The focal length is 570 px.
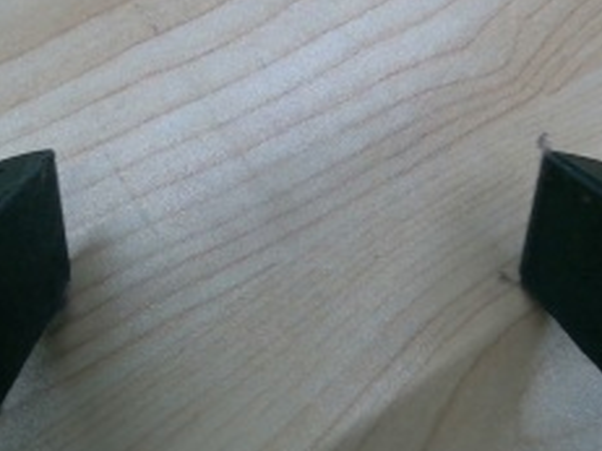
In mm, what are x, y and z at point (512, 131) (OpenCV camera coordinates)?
(42, -19, 116)

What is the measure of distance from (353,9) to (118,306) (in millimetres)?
80

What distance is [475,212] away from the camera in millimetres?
108

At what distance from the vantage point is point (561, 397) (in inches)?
3.82

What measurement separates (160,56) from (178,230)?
0.040 metres

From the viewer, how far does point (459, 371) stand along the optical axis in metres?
0.097

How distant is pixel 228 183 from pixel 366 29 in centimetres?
4.7

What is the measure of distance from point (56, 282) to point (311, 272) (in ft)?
0.140

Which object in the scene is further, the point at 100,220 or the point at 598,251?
the point at 100,220

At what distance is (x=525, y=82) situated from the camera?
121 millimetres

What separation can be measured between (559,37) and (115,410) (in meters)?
0.117

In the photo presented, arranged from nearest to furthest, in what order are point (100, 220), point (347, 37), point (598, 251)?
point (598, 251) < point (100, 220) < point (347, 37)

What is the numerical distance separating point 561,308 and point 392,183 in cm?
3.6

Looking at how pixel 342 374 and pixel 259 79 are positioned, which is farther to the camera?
pixel 259 79

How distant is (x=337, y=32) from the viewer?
0.398 feet

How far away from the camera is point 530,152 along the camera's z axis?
11.4 cm

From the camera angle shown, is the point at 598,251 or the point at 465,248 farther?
the point at 465,248

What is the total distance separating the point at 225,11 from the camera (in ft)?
0.397

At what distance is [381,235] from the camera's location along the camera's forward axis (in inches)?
4.13

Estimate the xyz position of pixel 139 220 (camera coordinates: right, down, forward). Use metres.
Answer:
(-0.030, -0.001, 0.102)

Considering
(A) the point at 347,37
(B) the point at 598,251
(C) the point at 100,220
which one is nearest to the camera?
(B) the point at 598,251

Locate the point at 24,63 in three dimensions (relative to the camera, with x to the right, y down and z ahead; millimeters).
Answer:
(-58, -34, 112)

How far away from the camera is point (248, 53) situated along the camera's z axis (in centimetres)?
11.7
